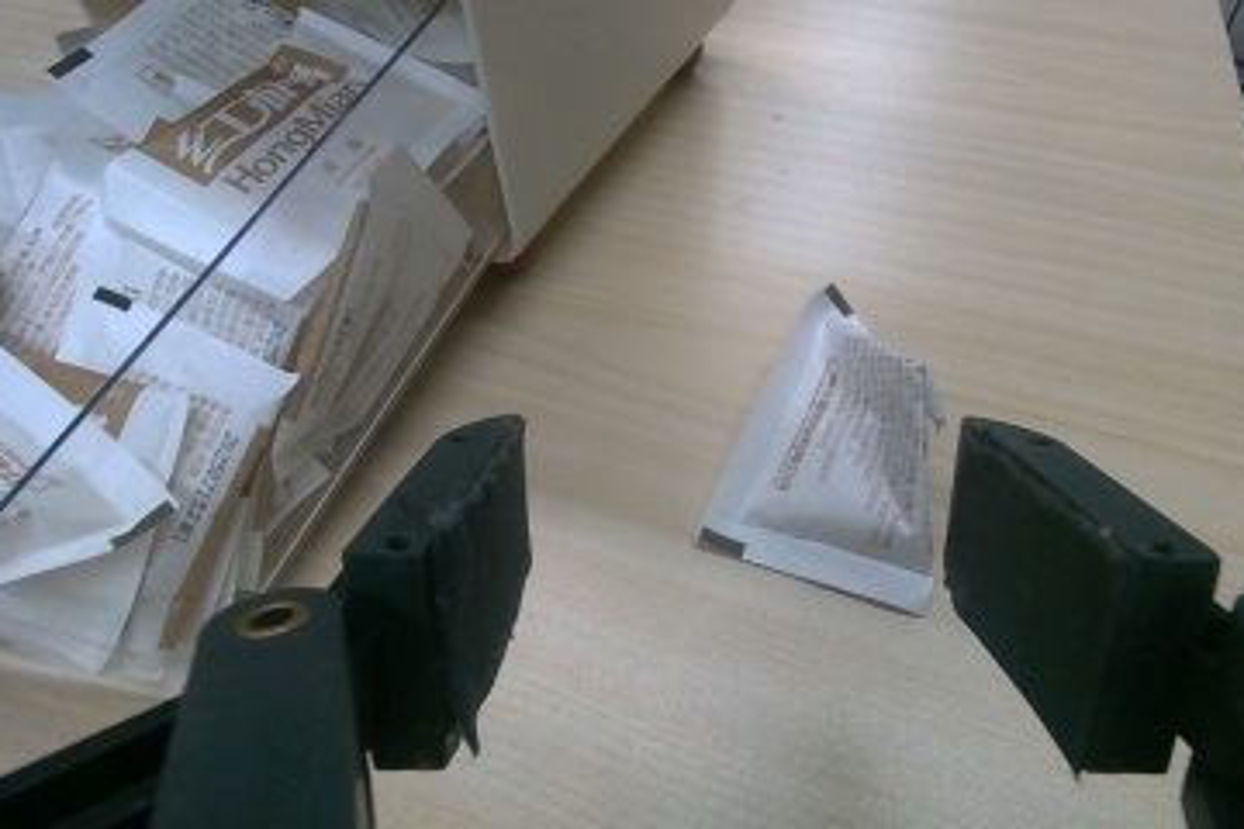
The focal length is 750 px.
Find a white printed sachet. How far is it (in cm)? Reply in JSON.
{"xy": [820, 502], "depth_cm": 15.9}
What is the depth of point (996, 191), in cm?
23.6
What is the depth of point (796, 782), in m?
0.133
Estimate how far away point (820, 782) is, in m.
0.133
